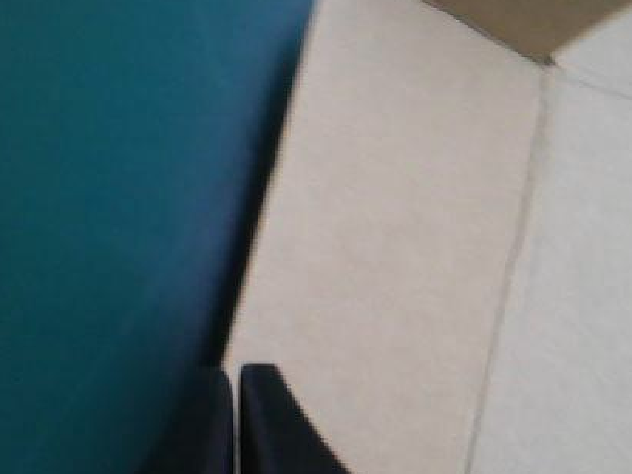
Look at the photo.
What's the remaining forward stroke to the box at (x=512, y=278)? 149 millimeters
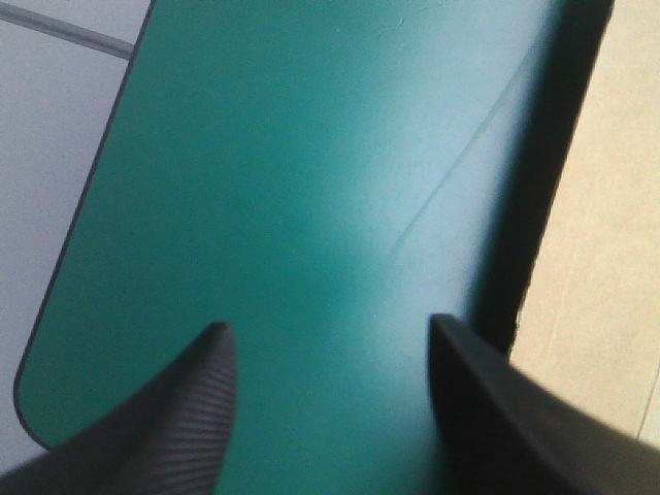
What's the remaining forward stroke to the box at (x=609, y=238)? 128 millimeters
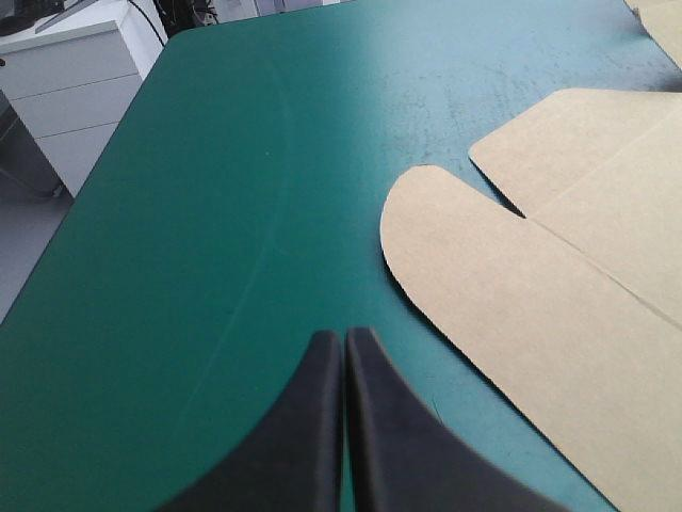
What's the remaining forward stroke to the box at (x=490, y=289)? 183 millimeters
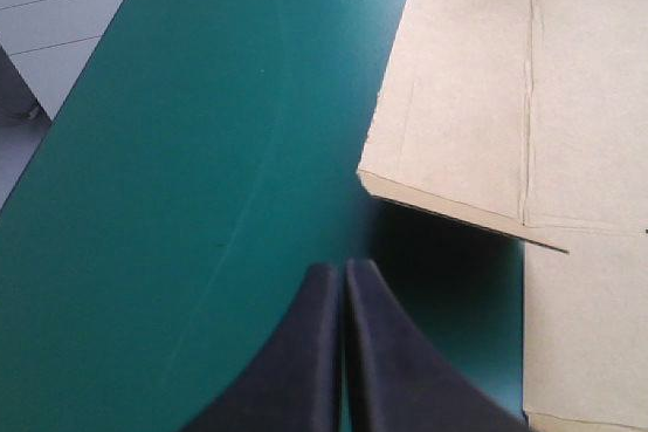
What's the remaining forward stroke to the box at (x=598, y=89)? 266 millimeters
